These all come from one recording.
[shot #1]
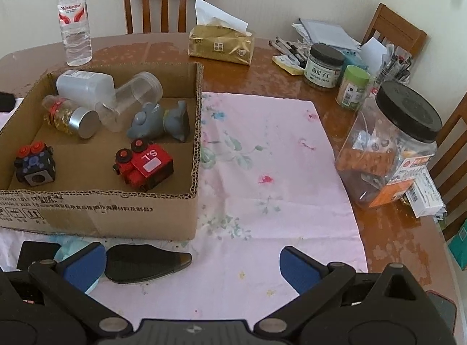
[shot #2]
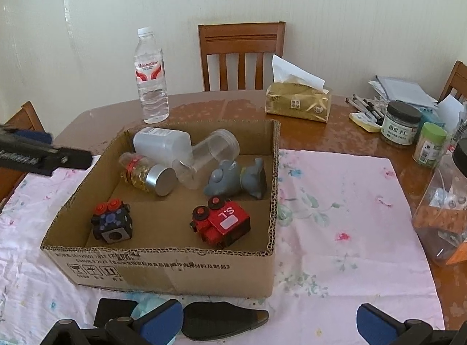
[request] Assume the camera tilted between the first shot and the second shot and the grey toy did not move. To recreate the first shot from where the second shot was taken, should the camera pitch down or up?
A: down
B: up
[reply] A
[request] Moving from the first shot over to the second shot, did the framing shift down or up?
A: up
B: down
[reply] A
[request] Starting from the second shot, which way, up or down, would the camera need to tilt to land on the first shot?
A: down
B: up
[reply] A
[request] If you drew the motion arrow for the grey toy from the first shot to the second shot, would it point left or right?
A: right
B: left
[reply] A
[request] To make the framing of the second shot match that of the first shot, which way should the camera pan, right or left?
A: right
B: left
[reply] A
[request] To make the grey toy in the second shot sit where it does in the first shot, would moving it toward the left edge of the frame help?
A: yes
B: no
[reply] A
